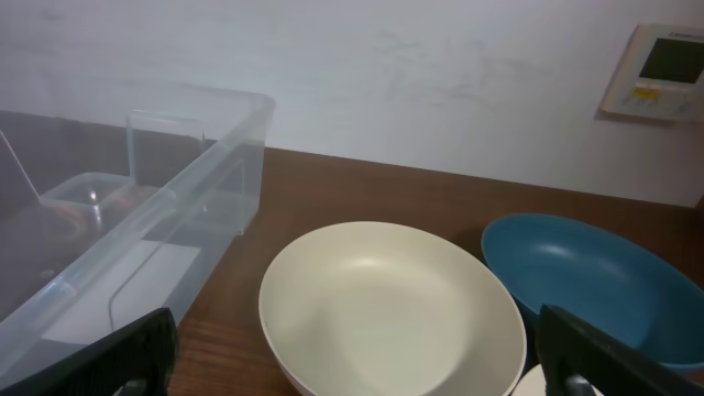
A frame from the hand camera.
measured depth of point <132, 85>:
41.4 centimeters
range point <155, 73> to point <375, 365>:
57.9 centimeters
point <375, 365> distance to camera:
27.9 centimeters
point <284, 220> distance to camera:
44.1 centimeters
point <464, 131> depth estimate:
58.5 centimeters
